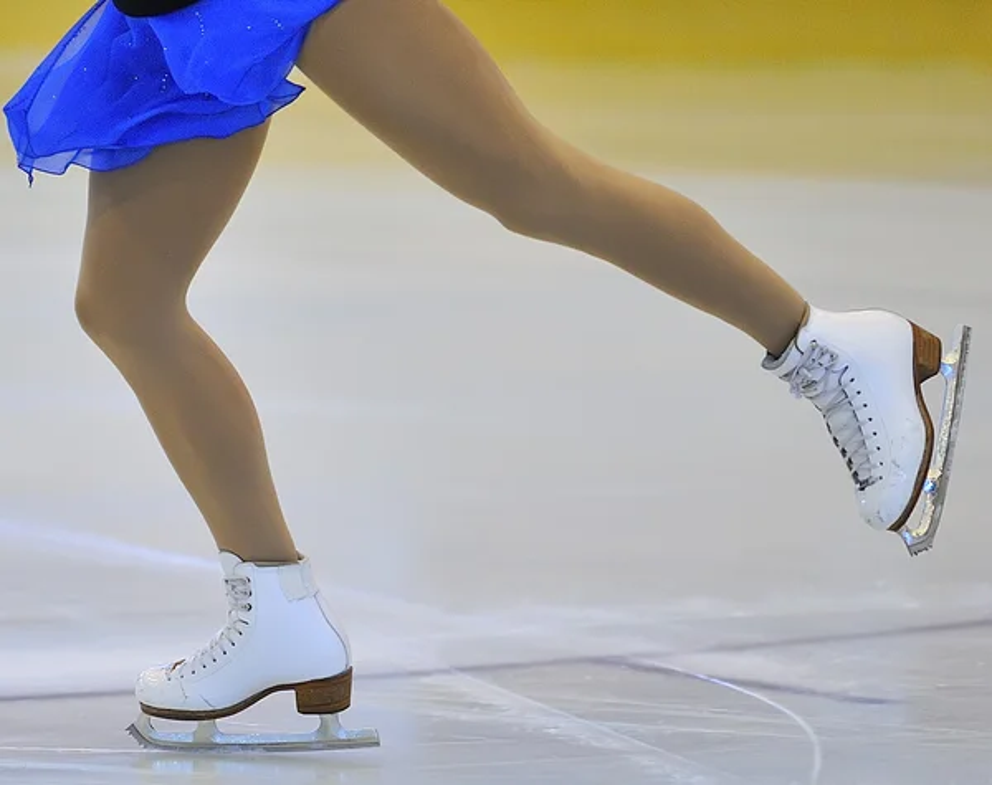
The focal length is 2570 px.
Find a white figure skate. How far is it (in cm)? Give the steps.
Location: (257, 668)
Endpoints: (134, 737), (333, 625)
Apparent size = sqrt((333 - 134)^2 + (737 - 625)^2) = 228 px
Physical size: about 25.6 cm
Distance = focal length * physical size / apparent size = 2570 * 25.6 / 228 = 288.6 cm
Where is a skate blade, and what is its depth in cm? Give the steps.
Location: (253, 741)
Endpoints: (128, 731), (379, 741)
Apparent size = sqrt((379 - 128)^2 + (741 - 731)^2) = 251 px
Physical size: about 28.1 cm
Distance = focal length * physical size / apparent size = 2570 * 28.1 / 251 = 287.7 cm
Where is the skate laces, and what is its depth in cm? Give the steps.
Location: (835, 409)
Endpoints: (810, 342), (872, 485)
Apparent size = sqrt((872 - 810)^2 + (485 - 342)^2) = 156 px
Physical size: about 17.4 cm
Distance = focal length * physical size / apparent size = 2570 * 17.4 / 156 = 286.7 cm
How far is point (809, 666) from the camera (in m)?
3.168
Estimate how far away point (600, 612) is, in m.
3.371
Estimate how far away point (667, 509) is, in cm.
377.4
